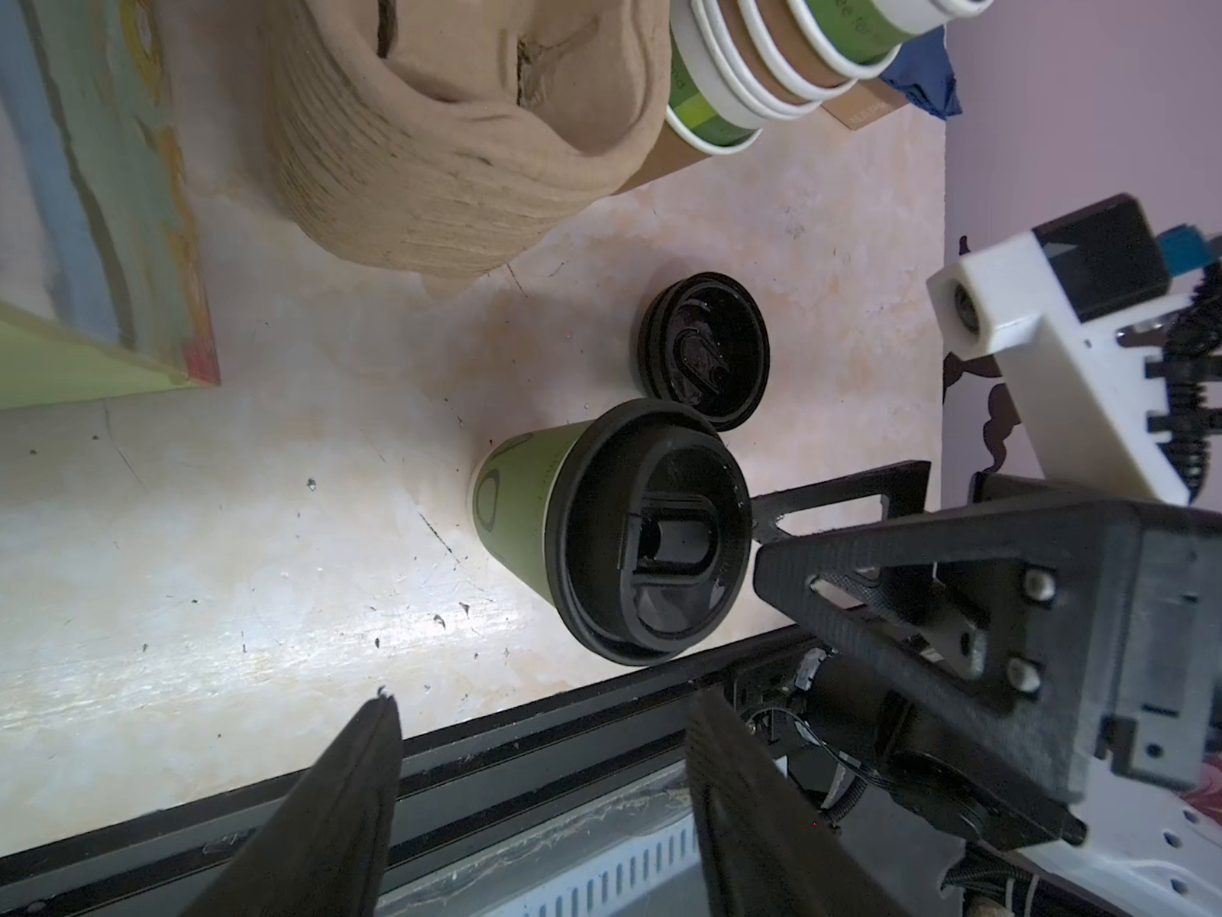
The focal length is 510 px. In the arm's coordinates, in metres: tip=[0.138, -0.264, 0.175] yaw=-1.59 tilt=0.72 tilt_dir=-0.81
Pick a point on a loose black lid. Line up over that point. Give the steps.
Loose black lid: at (706, 348)
Where the gripper would land: (346, 562)
Offset right in the picture: about 0.218 m
Offset up in the picture: about 0.108 m
Picture right, in the arm's axes = (cos(yaw), sin(yaw)) = (cos(-1.59), sin(-1.59)) = (-0.019, -1.000)
Picture up, in the arm's axes = (-sin(yaw), cos(yaw)) = (1.000, -0.019)
Move = offset right * picture right + offset up * picture up = 0.218 * (-0.019, -1.000) + 0.108 * (1.000, -0.019) = (0.104, -0.220) m
Target = tip + move = (0.138, -0.264) + (0.104, -0.220) = (0.242, -0.484) m
Length of the move = sqrt(0.104^2 + (-0.220)^2) = 0.243 m
Lined up already (within 0.02 m)? 0.243 >= 0.02, so no
